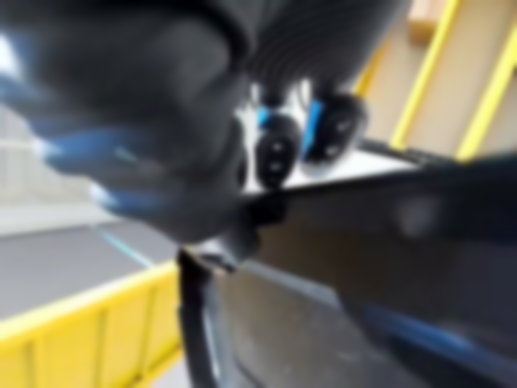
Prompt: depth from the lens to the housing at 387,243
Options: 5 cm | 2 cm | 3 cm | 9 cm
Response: 9 cm

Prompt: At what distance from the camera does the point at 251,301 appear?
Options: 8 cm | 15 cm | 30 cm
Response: 15 cm

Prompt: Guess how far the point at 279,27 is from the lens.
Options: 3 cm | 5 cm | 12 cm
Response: 5 cm

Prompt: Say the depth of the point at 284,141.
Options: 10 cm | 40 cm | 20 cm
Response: 10 cm

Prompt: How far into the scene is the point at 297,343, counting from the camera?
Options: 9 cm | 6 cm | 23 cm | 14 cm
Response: 14 cm

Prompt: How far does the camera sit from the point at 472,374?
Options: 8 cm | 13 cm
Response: 8 cm

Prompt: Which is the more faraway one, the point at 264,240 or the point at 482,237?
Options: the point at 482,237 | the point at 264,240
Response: the point at 264,240

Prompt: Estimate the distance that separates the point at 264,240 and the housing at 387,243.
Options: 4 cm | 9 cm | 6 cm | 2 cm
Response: 6 cm

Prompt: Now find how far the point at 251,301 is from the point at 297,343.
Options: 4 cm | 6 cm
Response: 4 cm

